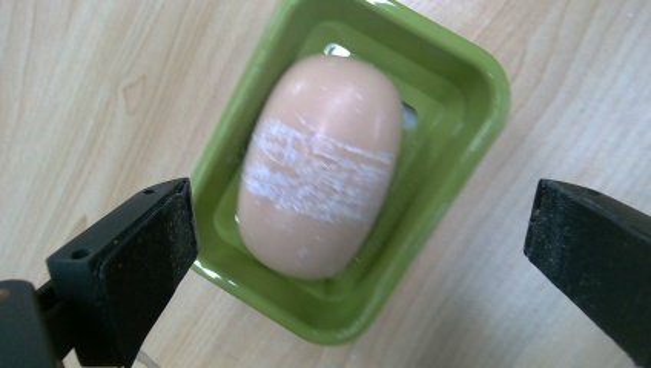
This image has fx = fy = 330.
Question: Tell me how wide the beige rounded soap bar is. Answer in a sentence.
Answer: The beige rounded soap bar has a width of 0.06 m.

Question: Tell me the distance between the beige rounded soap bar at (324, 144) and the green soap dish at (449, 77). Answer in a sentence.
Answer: A straight line from the beige rounded soap bar at (324, 144) to the green soap dish at (449, 77) would be 0.06 m long.

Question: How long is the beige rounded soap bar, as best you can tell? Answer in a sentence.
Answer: A ruler laid along the beige rounded soap bar would read about 0.09 m.

